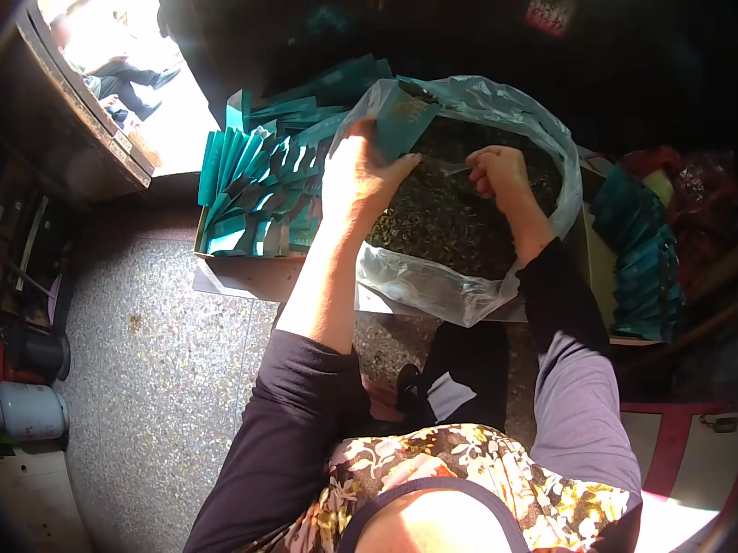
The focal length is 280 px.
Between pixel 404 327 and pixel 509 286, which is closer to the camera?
pixel 509 286

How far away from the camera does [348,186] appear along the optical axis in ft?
0.875

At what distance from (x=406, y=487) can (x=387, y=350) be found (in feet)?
2.454

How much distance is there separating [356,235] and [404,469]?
225mm

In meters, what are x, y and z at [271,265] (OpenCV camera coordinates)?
(-0.146, -0.016, 0.409)

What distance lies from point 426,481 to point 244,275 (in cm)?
37.9

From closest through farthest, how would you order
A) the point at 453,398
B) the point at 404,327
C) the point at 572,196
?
the point at 572,196, the point at 453,398, the point at 404,327

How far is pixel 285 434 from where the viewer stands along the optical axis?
0.212m

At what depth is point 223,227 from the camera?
15.39 inches

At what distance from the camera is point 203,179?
1.289 ft

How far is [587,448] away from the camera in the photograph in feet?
0.442

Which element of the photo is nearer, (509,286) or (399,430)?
(509,286)

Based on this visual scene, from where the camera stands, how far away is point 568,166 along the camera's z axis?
0.329 meters

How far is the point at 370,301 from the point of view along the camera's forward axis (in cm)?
41.1

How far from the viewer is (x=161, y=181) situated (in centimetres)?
82.5

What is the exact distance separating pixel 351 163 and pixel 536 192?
31.9 centimetres

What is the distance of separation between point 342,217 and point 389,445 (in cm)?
23.5

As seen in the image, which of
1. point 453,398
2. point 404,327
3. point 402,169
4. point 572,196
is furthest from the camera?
point 404,327

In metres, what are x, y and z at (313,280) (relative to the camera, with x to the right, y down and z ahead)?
(-0.053, 0.004, 0.271)

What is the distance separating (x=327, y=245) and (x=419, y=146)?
10.70 inches

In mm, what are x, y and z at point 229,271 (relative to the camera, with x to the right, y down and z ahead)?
(-226, -8, 419)

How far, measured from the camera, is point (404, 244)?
0.350m
